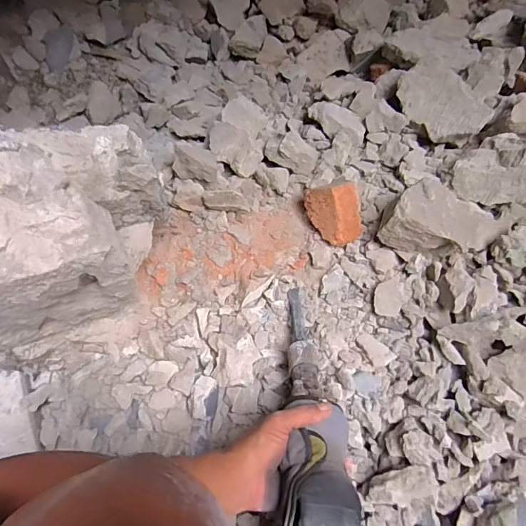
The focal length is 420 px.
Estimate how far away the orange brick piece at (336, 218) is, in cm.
70.7
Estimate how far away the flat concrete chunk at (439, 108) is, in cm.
79.5
